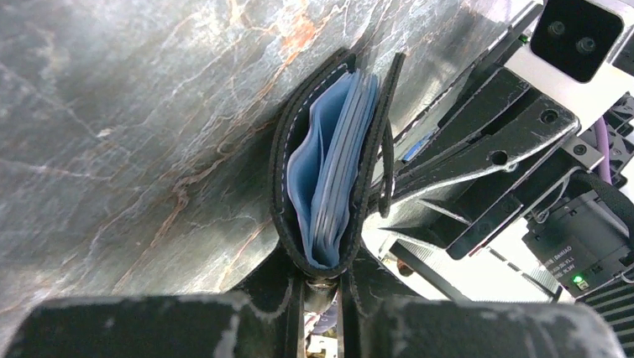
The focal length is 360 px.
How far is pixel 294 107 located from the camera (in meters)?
0.100

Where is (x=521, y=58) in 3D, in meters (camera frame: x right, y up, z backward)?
(0.119, 0.070, -0.205)

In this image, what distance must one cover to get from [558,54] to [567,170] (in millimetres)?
64

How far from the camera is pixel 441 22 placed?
167 mm

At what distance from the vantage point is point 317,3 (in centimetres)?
8.4

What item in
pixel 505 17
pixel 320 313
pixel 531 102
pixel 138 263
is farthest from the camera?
pixel 505 17

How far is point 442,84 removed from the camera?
27.0cm

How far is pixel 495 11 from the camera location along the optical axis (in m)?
0.253

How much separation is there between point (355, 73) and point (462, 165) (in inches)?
3.70

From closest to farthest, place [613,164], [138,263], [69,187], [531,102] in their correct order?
[69,187] → [138,263] → [531,102] → [613,164]

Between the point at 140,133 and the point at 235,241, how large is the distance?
0.079 meters

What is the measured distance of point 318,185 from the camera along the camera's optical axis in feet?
0.302

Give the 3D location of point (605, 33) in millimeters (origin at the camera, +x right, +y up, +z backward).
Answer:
(141, 72, -172)

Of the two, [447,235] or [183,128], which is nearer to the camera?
[183,128]

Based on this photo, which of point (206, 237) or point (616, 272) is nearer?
point (206, 237)

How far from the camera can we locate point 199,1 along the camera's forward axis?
5.9 centimetres

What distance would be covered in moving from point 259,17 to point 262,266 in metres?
0.058

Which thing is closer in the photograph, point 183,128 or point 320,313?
point 183,128

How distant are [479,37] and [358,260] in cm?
24.2

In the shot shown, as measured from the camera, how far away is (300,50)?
0.091 metres

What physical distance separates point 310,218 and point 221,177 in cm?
2.8

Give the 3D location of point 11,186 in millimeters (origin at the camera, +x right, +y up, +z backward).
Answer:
(-45, -1, -54)

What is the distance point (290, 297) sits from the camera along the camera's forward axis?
0.070 m
